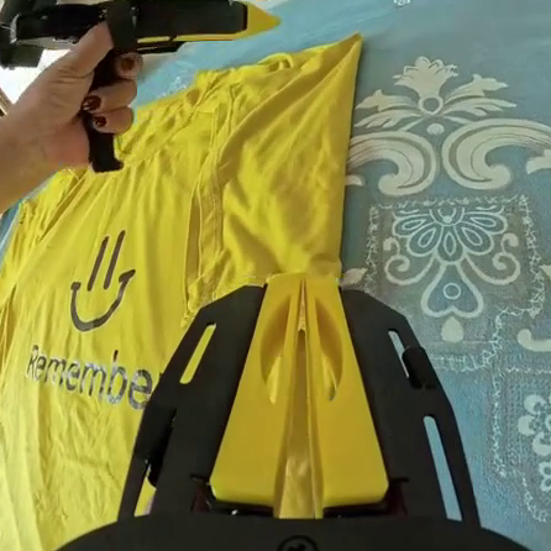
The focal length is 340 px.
**Question:** camera to the spot at [183, 483] distance pls
(Unit: centimeters) Tell me briefly.
**Answer:** It's about 5.9 cm away.

**Question:** Estimate depth: the spot at [294, 75]. (Unit: centimeters) Tell me briefly.
**Answer:** I'd say 34.6 cm.

**Question:** I want the one farther from the camera, the spot at [307, 167] or the yellow t-shirt @ [110, 278]. Tell me briefly.
**Answer:** The yellow t-shirt @ [110, 278] is farther.

